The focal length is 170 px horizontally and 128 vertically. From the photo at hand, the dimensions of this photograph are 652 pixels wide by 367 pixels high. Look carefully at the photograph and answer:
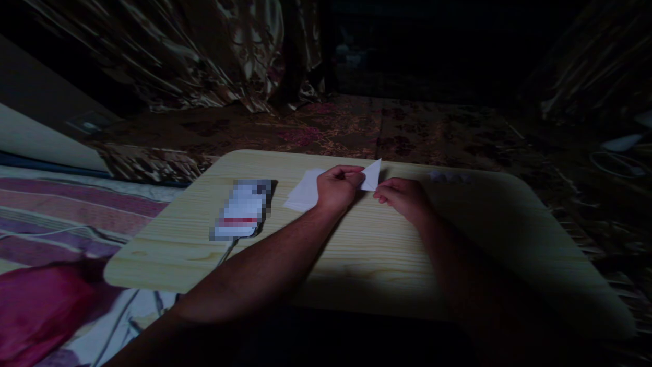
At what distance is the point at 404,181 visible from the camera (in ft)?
0.93

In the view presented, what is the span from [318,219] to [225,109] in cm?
114.9

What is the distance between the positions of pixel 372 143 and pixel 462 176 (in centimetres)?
49.1

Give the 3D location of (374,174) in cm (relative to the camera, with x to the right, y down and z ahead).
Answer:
(9.4, -2.2, 31.0)

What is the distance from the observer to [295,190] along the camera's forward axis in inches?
15.11

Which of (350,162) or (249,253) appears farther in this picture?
(350,162)

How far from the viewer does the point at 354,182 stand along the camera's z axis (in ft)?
0.93

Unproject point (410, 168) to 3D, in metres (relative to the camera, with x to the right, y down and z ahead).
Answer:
(0.218, -0.051, 0.395)

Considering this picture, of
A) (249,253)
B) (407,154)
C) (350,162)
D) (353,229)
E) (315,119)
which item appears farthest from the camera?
(315,119)

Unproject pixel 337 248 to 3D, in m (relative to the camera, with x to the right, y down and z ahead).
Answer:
(0.021, 0.149, 0.285)

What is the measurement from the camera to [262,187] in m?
0.37

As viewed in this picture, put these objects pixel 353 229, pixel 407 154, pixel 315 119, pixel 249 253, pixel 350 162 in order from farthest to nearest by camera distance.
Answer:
pixel 315 119 > pixel 407 154 > pixel 350 162 > pixel 353 229 > pixel 249 253

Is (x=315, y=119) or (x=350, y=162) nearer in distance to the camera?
(x=350, y=162)

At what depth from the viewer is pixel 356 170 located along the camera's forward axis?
0.31 metres

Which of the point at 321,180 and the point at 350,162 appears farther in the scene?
the point at 350,162

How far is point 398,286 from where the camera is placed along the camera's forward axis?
0.23m

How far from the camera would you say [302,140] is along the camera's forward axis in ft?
2.68

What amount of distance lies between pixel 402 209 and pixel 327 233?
13.4 cm

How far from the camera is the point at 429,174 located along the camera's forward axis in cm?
37.8

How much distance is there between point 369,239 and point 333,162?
269mm

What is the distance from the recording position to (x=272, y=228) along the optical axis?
326 mm

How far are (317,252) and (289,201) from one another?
14.8cm

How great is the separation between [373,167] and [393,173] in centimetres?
11.9
